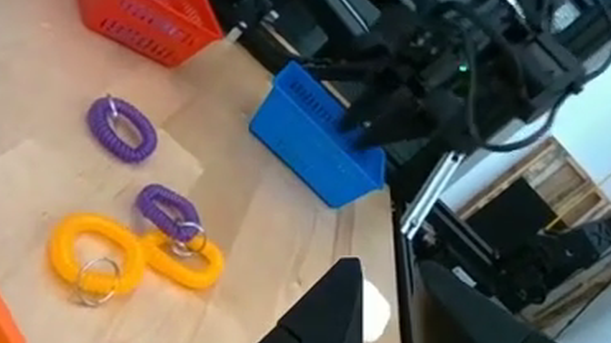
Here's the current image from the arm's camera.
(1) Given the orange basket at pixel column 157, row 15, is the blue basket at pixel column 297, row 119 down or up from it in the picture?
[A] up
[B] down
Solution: [B]
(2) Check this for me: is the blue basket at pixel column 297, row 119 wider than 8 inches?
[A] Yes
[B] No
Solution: [B]
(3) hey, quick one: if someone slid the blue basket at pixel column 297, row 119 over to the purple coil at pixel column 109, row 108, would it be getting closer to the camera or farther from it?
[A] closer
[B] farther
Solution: [A]
